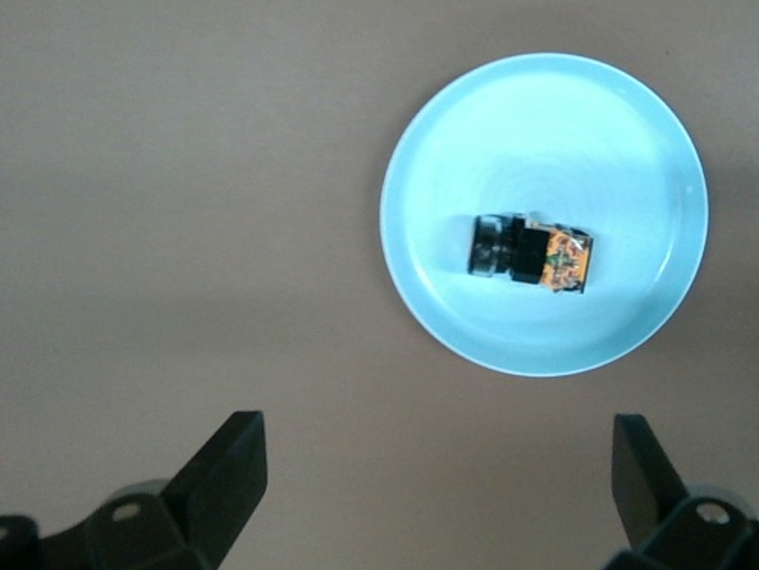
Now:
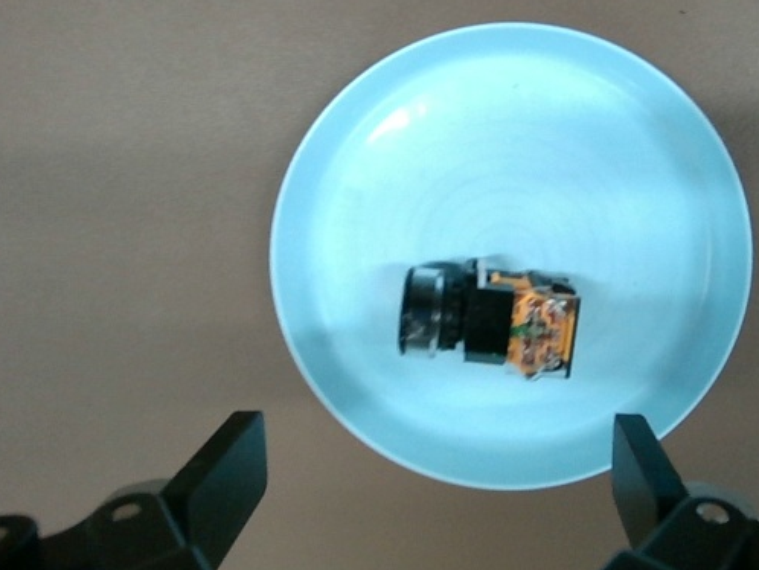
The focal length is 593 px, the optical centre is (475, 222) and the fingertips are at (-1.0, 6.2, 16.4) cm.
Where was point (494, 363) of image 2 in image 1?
[532, 282]
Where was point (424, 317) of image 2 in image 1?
[488, 247]
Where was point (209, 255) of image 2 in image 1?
[332, 204]
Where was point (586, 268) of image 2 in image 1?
[595, 225]
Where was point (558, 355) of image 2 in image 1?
[576, 278]
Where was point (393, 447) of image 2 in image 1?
[460, 344]
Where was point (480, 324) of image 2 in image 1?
[526, 252]
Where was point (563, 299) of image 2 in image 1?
[581, 239]
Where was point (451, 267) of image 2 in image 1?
[503, 218]
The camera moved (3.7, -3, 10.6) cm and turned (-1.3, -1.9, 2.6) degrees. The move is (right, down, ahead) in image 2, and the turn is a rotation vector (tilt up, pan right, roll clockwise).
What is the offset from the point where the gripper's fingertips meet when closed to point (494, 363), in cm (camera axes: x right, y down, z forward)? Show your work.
Same point in image 1: (532, 282)
Lens distortion: small
Corrected for the turn = (532, 282) rotated by (1.3, 1.9, -2.6) degrees = (554, 266)
Parallax in y = 266 - 363 = -97 px
Pixels from centre = 266 - 222 = 44 px
Depth = (focal length × move down - pixels from centre × move ahead) / parallax = (593 × (-3) - 44 × 10.6) / (-97) = (-1779 - 466.4) / (-97) = -2245.4 / (-97) = 23.1 cm
Right of the camera = (x - centre x) × depth / focal length = (494 - 475) × 23.1 / 593 = 0.7 cm
Down from the camera = (y - centre y) × depth / focal length = (363 - 222) × 23.1 / 593 = 5.5 cm
From the fingertips = (right, down, depth) - fingertips = (0.7, 5.5, 23.1) - (-1.0, 6.2, 16.4) = (1.7, -0.7, 6.7) cm
If I closed now, would that point be between the fingertips? no
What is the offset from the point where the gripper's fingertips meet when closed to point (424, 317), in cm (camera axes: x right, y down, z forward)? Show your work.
Same point in image 1: (488, 247)
Lens distortion: small
Corrected for the turn = (488, 247) rotated by (1.3, 1.9, -2.6) degrees = (508, 232)
Parallax in y = 232 - 317 = -85 px
Pixels from centre = 232 - 222 = 10 px
Depth = (focal length × move down - pixels from centre × move ahead) / parallax = (593 × (-3) - 10 × 10.6) / (-85) = (-1779 - 106) / (-85) = -1885 / (-85) = 22.2 cm
Right of the camera = (x - centre x) × depth / focal length = (424 - 475) × 22.2 / 593 = -1.9 cm
Down from the camera = (y - centre y) × depth / focal length = (317 - 222) × 22.2 / 593 = 3.6 cm
From the fingertips = (right, down, depth) - fingertips = (-1.9, 3.6, 22.2) - (-1.0, 6.2, 16.4) = (-0.9, -2.6, 5.8) cm
If I closed now, would that point be between the fingertips? no
